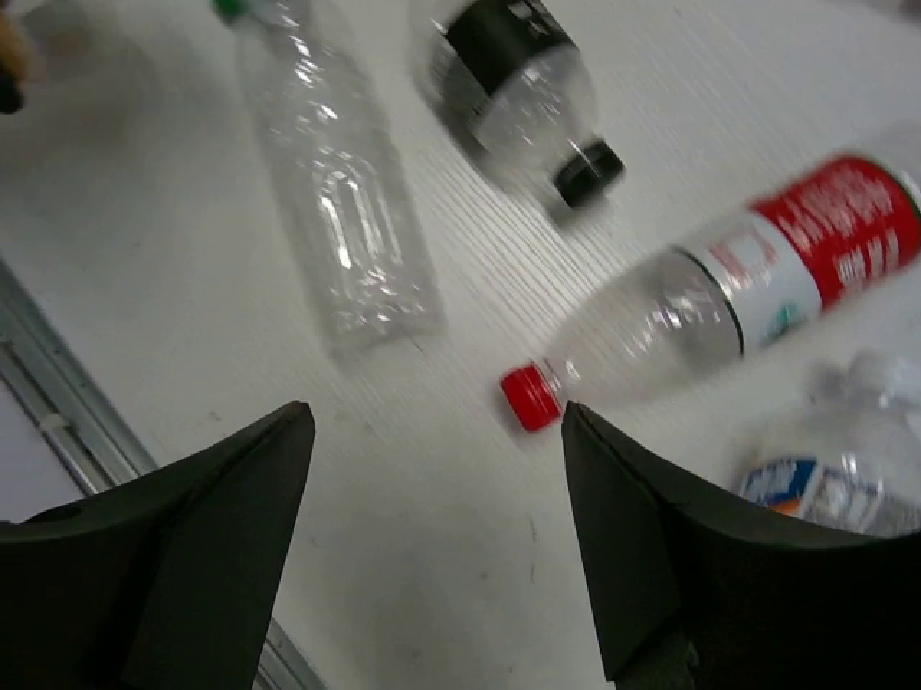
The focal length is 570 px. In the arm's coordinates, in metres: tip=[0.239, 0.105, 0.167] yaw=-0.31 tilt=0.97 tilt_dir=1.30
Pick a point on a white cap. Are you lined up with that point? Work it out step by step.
White cap: at (881, 373)
Where the gripper would land if lowered vertically: (466, 407)
Offset right in the image ~ 0.189 m
Offset up in the image ~ 0.016 m
Image right, in the arm's axes = (cos(yaw), sin(yaw)) = (cos(-0.31), sin(-0.31)) = (0.952, -0.305)
Image up, in the arm's axes = (-sin(yaw), cos(yaw)) = (0.305, 0.952)
Move = offset right * image right + offset up * image up = 0.189 * (0.952, -0.305) + 0.016 * (0.305, 0.952) = (0.185, -0.042) m
Goal = tip + move = (0.239, 0.105) + (0.185, -0.042) = (0.424, 0.063) m
Distance to move = sqrt(0.185**2 + (-0.042)**2) = 0.190 m
Lined up (within 0.02 m)? 0.190 >= 0.02, so no
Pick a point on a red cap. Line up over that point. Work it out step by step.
Red cap: at (528, 394)
Where the gripper would land if lowered vertically: (466, 407)
Offset right in the image ~ 0.030 m
Offset up in the image ~ 0.007 m
Image right, in the arm's axes = (cos(yaw), sin(yaw)) = (cos(-0.31), sin(-0.31)) = (0.952, -0.305)
Image up, in the arm's axes = (-sin(yaw), cos(yaw)) = (0.305, 0.952)
Move = offset right * image right + offset up * image up = 0.030 * (0.952, -0.305) + 0.007 * (0.305, 0.952) = (0.031, -0.002) m
Goal = tip + move = (0.239, 0.105) + (0.031, -0.002) = (0.270, 0.103) m
Distance to move = sqrt(0.031**2 + (-0.002)**2) = 0.031 m
Lined up before the move (within 0.02 m)? 0.031 >= 0.02, so no
